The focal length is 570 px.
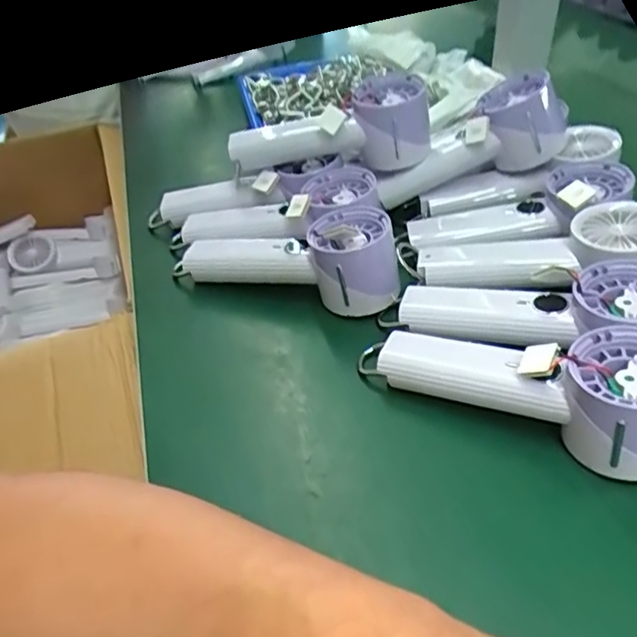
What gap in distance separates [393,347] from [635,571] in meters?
0.180

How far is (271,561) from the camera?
22.8 centimetres

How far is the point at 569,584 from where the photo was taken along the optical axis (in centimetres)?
30.2

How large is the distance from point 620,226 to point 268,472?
0.293 metres

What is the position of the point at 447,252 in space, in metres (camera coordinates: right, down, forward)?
(0.103, -0.052, 0.453)

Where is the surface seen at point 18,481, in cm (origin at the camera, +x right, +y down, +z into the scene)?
(-15.1, 8.2, 29.0)

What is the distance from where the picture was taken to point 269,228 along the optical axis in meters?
0.483

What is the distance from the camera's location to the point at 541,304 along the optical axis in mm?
382

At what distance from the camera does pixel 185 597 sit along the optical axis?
8.75 inches

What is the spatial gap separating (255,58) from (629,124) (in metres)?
0.595

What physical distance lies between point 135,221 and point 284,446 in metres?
0.343

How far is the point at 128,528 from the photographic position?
0.246 metres

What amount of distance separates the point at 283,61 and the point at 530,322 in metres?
0.703

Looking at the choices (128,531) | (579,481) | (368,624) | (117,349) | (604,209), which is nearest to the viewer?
(368,624)

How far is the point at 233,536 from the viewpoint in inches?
9.58

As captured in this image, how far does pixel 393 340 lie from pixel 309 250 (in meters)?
0.097

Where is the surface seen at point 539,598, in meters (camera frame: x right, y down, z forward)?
(0.117, 0.148, 0.302)

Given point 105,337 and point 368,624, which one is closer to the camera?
point 368,624

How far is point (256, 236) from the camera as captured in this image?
0.483m

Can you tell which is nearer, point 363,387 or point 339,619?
point 339,619

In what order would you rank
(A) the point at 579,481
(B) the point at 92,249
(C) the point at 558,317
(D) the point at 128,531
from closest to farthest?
(D) the point at 128,531
(A) the point at 579,481
(C) the point at 558,317
(B) the point at 92,249

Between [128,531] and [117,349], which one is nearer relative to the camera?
[128,531]

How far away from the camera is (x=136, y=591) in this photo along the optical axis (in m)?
0.227
